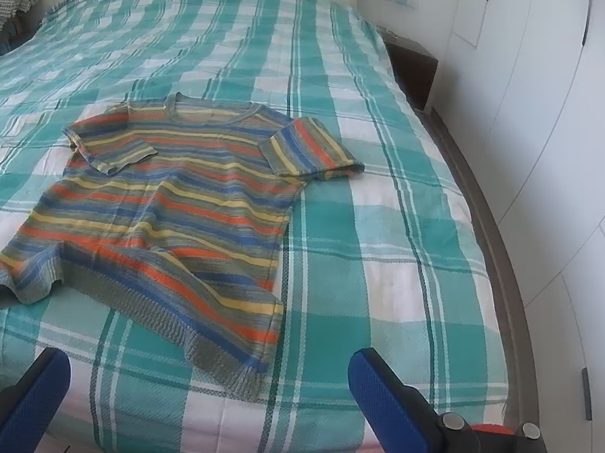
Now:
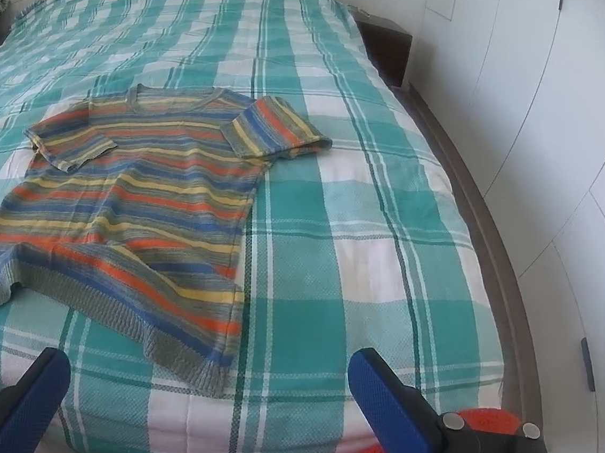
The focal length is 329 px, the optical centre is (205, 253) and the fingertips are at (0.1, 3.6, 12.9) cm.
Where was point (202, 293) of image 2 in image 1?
[242, 303]
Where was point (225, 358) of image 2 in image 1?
[262, 365]
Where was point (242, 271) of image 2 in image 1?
[279, 285]
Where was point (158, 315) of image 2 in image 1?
[201, 321]
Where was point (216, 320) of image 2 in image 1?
[254, 329]
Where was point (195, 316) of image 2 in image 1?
[236, 325]
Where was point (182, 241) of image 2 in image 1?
[223, 252]
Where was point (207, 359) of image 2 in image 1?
[245, 365]
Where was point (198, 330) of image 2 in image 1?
[237, 338]
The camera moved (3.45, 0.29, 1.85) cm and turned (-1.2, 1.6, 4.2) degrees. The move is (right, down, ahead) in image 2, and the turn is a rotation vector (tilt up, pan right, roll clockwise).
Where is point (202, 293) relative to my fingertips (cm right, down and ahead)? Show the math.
Same point in image 1: (242, 303)
Lens distortion: small
Corrected for the turn = (242, 303) rotated by (1.2, -1.6, -4.2) degrees = (236, 293)
Shift in x = 236 − 202 = 34 px
Pixels from centre = 236 − 205 = 31 px
Depth = (focal length × move right − pixels from centre × move ahead) / shift = (329 × 3.45 − 31 × 1.85) / 34 = (1135.05 − 57.35) / 34 = 1077.7 / 34 = 31.7 cm
Right of the camera = (x − centre x) × depth / focal length = (202 − 205) × 31.7 / 329 = -0.3 cm
Down from the camera = (y − centre y) × depth / focal length = (293 − 253) × 31.7 / 329 = 3.9 cm
Offset = (right, down, depth) − fingertips = (-0.3, 3.9, 31.7) − (0.1, 3.6, 12.9) = (-0.4, 0.3, 18.8) cm
If I closed now, would that point be between the fingertips? no
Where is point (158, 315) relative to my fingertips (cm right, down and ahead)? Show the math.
Same point in image 1: (201, 321)
Lens distortion: small
Corrected for the turn = (201, 321) rotated by (1.2, -1.6, -4.2) degrees = (197, 314)
Shift in x = 197 − 158 = 39 px
Pixels from centre = 197 − 205 = -8 px
Depth = (focal length × move right − pixels from centre × move ahead) / shift = (329 × 3.45 − (-8) × 1.85) / 39 = (1135.05 − (-14.8)) / 39 = 1149.85 / 39 = 29.5 cm
Right of the camera ≈ -4.3 cm
Down from the camera ≈ 5.7 cm
Offset = (right, down, depth) − fingertips = (-4.3, 5.7, 29.5) − (0.1, 3.6, 12.9) = (-4.4, 2.1, 16.6) cm
If I closed now, would that point be between the fingertips? no
